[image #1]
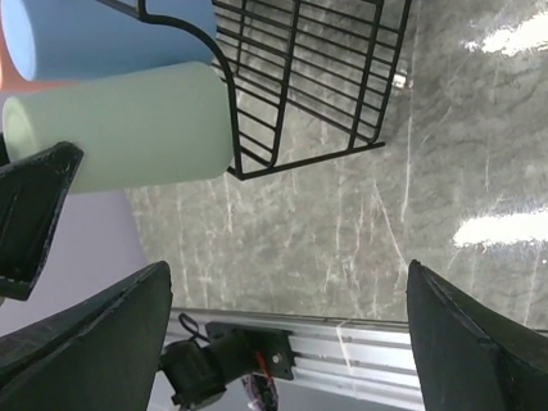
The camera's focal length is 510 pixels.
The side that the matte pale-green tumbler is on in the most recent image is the left.
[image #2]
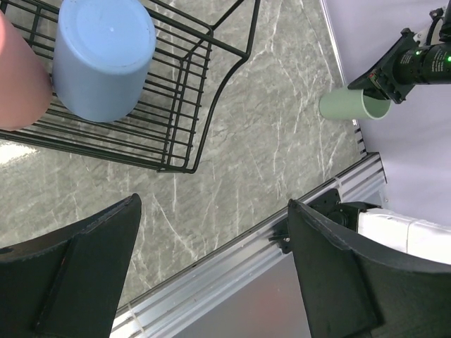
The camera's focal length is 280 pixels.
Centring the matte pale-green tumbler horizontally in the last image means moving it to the left.
